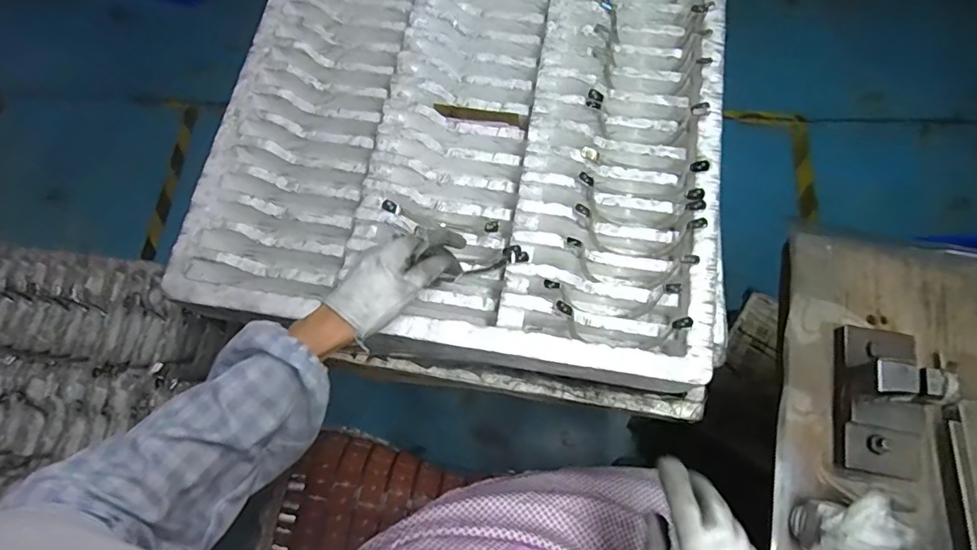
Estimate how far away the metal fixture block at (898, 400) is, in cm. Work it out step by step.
Endpoints: (895, 332), (895, 478)
Actual span ≈ 12.8 cm
Span in pixels = 478 - 332 = 146 px
Focal length ≈ 510 px
Depth = focal length × actual span / span in pixels = 510 × 12.8 / 146 = 44.7 cm
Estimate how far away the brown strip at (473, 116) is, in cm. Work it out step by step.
Endpoints: (435, 110), (525, 121)
Actual span ≈ 10.7 cm
Span in pixels = √((525 - 435)² + (121 - 110)²) = 91 px
Depth = focal length × actual span / span in pixels = 510 × 10.7 / 91 = 60.0 cm
